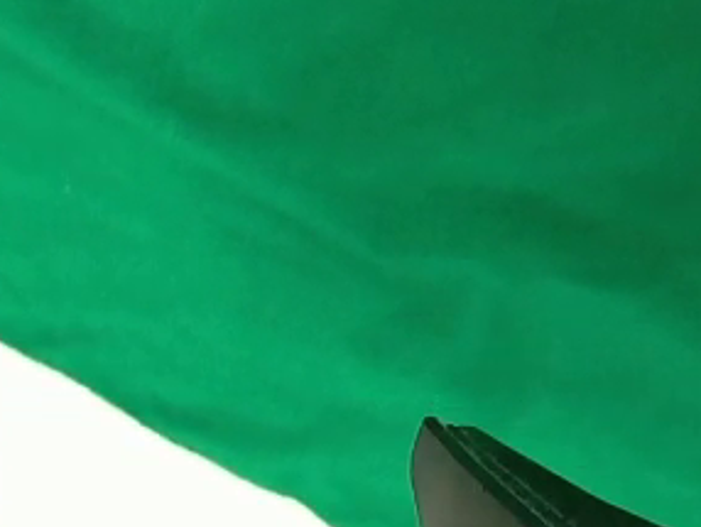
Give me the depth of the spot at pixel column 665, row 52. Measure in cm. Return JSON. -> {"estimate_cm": 15.6}
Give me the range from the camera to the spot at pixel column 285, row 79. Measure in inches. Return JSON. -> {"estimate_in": 7.1}
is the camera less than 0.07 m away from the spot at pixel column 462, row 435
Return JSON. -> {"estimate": false}
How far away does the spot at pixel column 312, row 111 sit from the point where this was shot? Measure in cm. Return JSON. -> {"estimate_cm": 18.2}
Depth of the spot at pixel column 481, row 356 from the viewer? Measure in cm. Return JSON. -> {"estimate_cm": 20.0}
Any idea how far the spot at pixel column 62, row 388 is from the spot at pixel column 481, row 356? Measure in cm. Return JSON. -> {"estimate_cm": 12.2}
